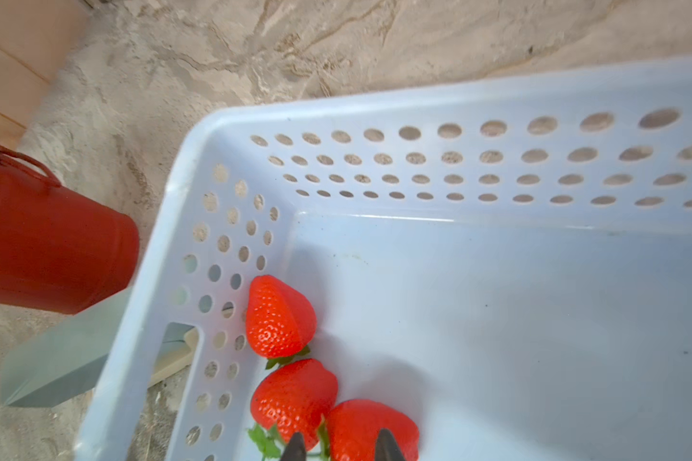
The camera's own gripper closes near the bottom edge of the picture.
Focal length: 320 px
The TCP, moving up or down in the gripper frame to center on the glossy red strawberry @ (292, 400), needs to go 3.0 cm down.
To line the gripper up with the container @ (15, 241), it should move 20.7 cm left and 1.1 cm up.
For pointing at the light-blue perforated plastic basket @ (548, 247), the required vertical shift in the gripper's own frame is up.
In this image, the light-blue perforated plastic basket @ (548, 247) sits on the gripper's right.
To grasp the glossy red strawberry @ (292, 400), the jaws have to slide left.
